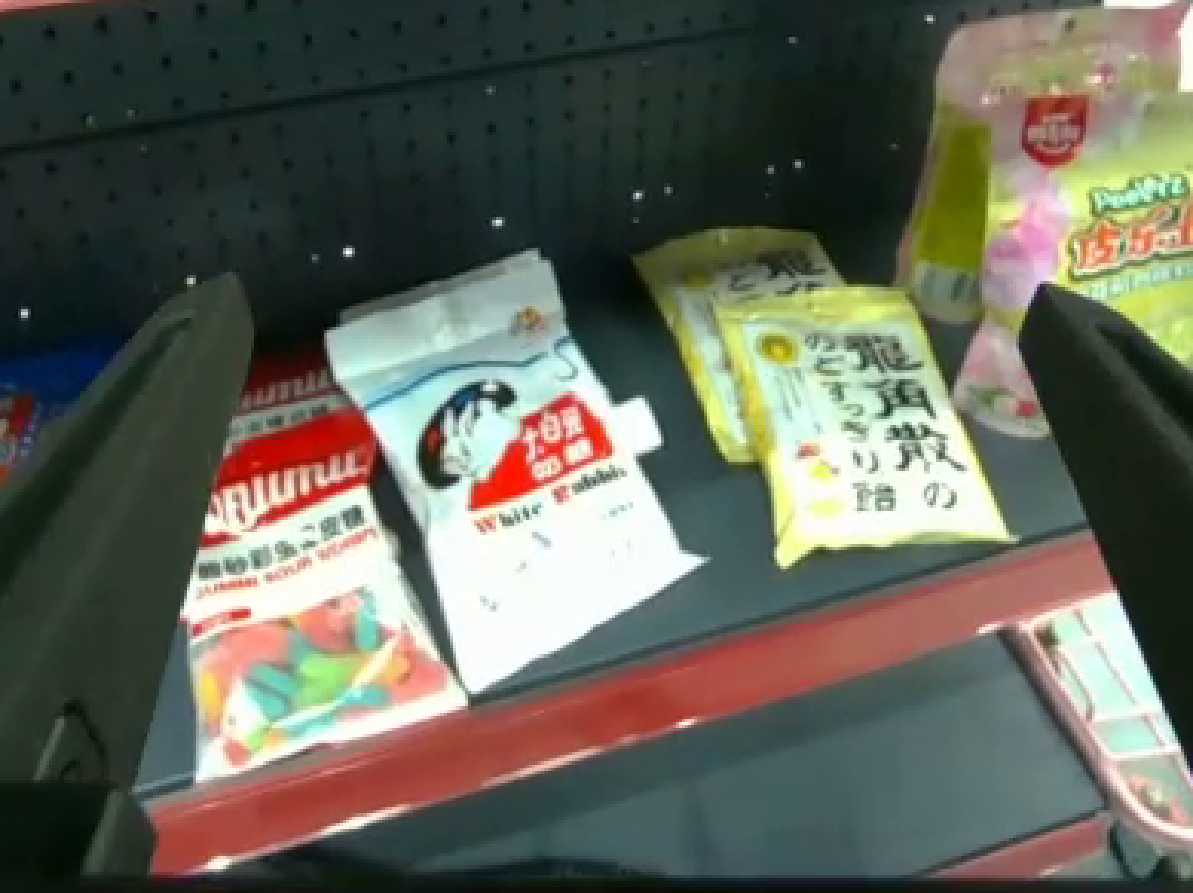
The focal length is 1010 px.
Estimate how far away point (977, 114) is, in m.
0.562
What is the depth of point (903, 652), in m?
0.553
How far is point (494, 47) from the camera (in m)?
0.575
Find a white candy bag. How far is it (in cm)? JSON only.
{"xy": [463, 371], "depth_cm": 57.3}
